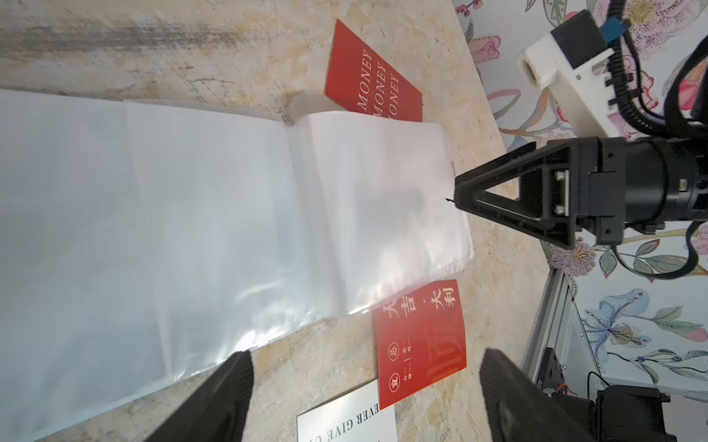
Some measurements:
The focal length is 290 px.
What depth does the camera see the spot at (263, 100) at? 22.6 cm
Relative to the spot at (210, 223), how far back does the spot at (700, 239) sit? 28.2 cm
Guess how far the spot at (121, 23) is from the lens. 17.4 cm
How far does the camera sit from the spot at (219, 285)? 18.4 cm
